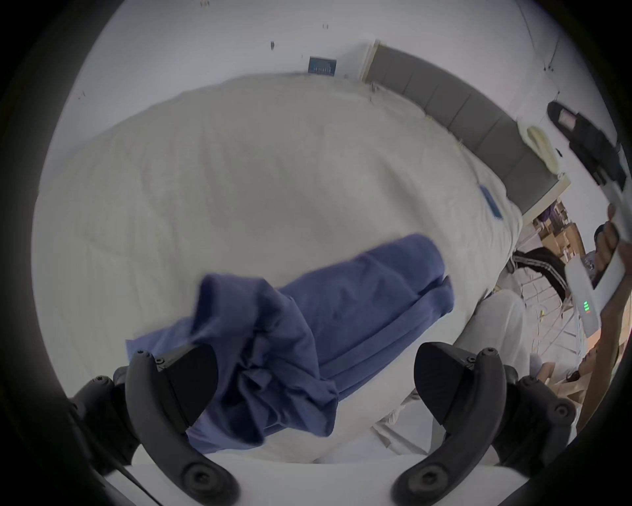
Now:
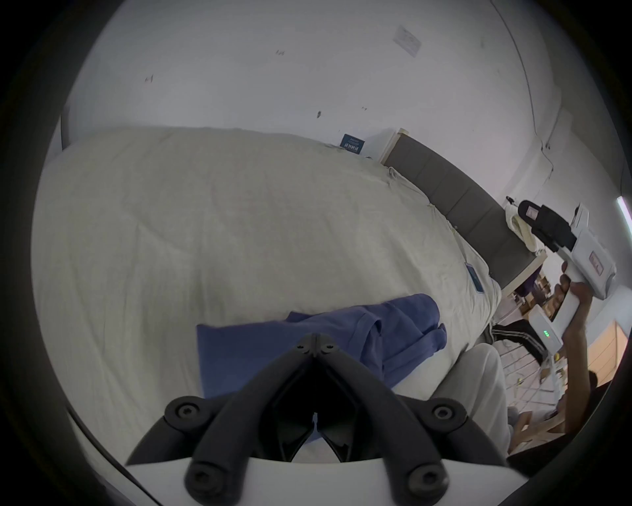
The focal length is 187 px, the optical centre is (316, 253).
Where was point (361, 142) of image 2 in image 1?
[333, 62]
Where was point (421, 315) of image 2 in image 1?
[417, 267]
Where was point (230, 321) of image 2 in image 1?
[165, 320]
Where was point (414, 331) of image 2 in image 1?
[405, 294]
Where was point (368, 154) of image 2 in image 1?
[344, 73]
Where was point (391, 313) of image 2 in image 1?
[368, 272]
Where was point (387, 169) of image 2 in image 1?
[369, 85]
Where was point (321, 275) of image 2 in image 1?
[265, 233]
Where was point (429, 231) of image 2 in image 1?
[428, 146]
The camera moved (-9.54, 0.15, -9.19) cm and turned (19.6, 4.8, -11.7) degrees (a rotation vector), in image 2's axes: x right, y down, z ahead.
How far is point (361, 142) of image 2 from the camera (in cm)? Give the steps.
Same point in image 1: (333, 62)
Lens distortion: too large to triangulate
Estimated depth ≈ 113.6 cm
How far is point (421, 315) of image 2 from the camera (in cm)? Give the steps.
Same point in image 1: (417, 267)
Lens distortion: too large to triangulate
Estimated depth ≈ 29.6 cm
